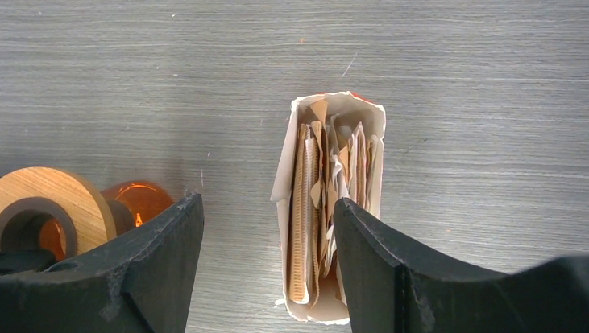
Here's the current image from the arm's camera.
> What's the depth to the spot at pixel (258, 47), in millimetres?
352mm.
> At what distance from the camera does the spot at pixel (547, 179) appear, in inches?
13.2in.
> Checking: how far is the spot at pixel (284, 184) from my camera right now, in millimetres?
217mm.
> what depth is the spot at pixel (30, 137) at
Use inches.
14.2in.
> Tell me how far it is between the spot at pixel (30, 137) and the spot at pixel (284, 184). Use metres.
0.321m.
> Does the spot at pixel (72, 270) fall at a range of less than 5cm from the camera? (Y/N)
N.
